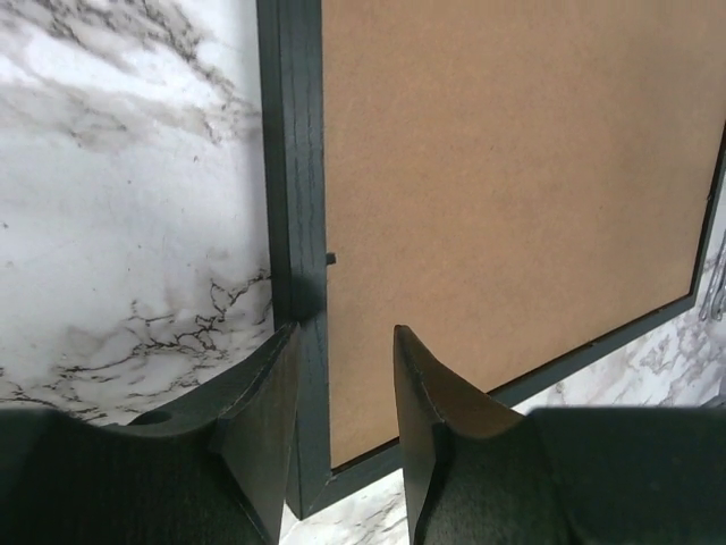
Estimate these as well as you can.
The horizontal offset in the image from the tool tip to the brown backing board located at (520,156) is 8 cm to the right.
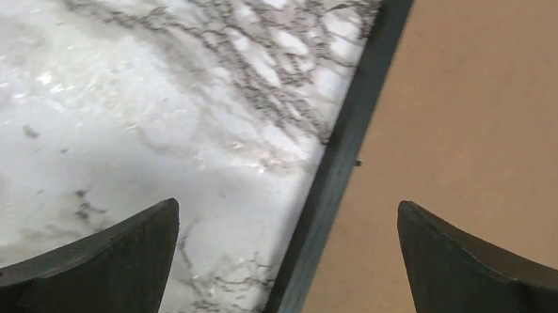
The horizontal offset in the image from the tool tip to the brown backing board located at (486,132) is 14 cm to the right.
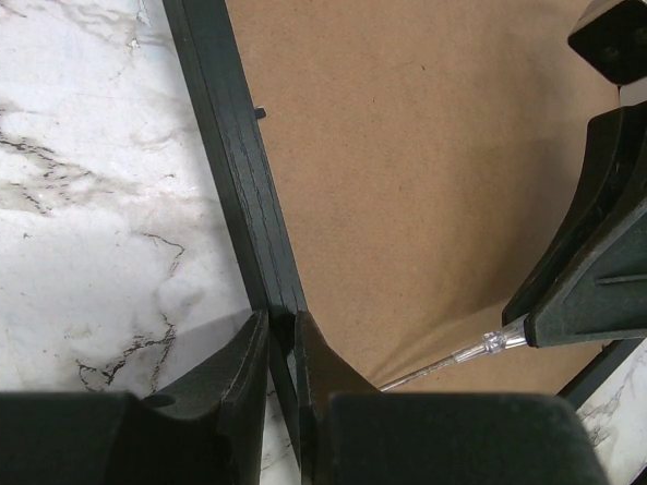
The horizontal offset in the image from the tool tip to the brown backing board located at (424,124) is 6 cm to the right.
